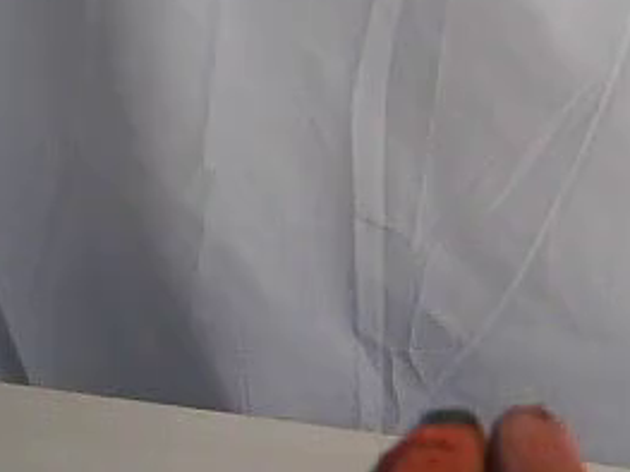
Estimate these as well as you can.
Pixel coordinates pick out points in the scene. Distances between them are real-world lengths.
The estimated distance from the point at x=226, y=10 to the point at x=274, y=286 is 17.7 cm.
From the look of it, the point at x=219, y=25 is 72.6 cm from the camera.
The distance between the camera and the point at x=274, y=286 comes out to 76.9 cm.
